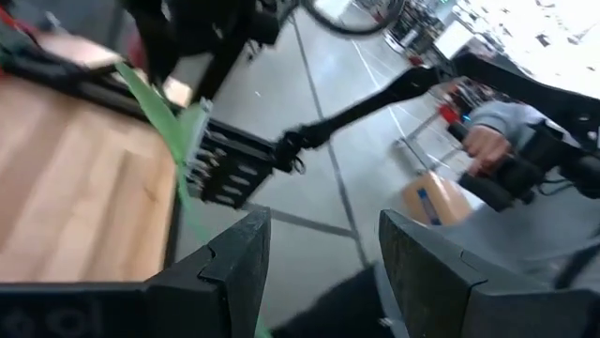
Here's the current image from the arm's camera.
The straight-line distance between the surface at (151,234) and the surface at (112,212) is 66 mm.
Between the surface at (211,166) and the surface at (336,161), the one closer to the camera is the surface at (211,166).
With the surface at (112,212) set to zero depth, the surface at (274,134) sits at 1971 mm.
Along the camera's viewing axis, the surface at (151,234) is 482 mm out.
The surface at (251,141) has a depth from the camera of 753 mm.
